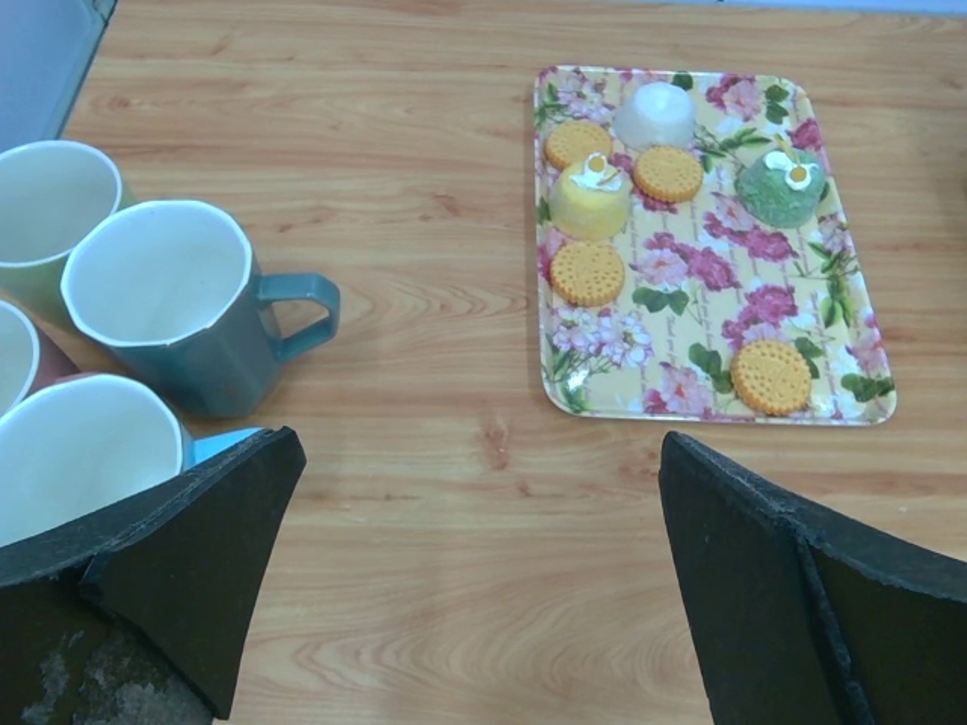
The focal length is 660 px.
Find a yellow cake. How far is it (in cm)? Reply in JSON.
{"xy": [591, 203], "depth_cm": 42.5}
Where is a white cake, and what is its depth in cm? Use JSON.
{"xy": [654, 121], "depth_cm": 46.6}
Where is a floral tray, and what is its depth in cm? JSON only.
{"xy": [735, 283], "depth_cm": 43.2}
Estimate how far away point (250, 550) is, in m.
0.12
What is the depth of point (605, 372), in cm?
40.1
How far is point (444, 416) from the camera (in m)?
0.39
